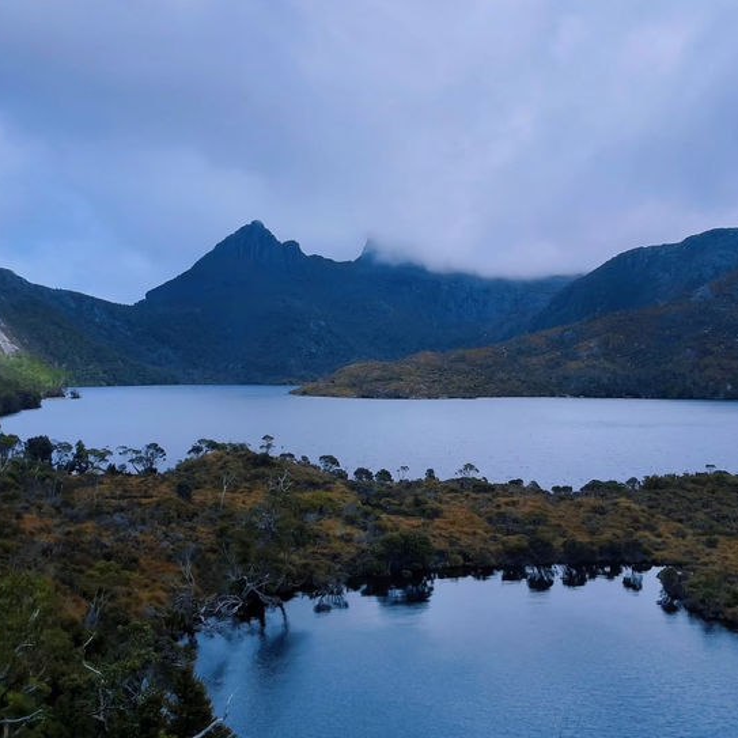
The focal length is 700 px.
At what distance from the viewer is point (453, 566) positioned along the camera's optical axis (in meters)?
76.1

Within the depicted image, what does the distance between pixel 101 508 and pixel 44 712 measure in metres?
56.4

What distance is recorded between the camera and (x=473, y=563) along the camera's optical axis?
77103 millimetres

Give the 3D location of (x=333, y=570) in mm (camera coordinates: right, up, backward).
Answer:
(-3497, -19989, -69029)

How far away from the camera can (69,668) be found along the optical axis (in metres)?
28.9

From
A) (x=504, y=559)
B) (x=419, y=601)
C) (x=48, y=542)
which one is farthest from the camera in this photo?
(x=504, y=559)

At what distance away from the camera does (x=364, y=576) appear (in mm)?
72563

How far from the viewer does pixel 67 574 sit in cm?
5053

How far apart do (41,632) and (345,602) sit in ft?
129

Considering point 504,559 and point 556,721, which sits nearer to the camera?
point 556,721

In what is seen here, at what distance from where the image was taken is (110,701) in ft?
90.4

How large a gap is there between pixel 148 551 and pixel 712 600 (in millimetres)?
50287

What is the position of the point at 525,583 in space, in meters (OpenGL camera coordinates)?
(16.12, -22.19, -71.53)

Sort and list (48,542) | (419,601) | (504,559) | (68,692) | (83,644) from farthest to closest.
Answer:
1. (504,559)
2. (419,601)
3. (48,542)
4. (83,644)
5. (68,692)

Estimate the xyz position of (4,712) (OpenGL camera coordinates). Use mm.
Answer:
(-11466, -10841, -21918)

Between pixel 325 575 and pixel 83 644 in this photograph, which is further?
pixel 325 575

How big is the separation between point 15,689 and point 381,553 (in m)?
50.7

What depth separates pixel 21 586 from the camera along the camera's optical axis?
2887cm

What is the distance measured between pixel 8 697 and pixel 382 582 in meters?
51.9

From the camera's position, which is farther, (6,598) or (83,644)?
(83,644)

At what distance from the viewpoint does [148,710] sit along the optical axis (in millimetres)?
28557

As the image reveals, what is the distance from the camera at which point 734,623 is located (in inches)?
2205

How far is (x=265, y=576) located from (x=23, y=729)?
120 ft
